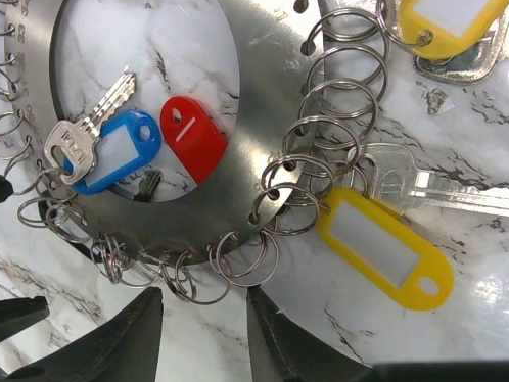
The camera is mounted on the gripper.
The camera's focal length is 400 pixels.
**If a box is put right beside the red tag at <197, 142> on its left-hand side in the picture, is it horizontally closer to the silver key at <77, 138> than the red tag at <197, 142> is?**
yes

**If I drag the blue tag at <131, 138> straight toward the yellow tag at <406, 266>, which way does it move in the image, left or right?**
right

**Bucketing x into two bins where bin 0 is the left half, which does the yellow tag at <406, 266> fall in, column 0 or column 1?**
column 1

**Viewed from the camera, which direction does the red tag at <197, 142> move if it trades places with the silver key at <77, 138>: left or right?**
left

